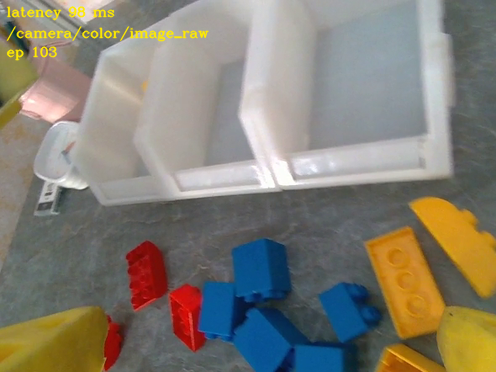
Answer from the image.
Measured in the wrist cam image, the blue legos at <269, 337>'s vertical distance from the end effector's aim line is 0.111 m down.
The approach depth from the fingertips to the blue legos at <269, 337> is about 0.092 m.
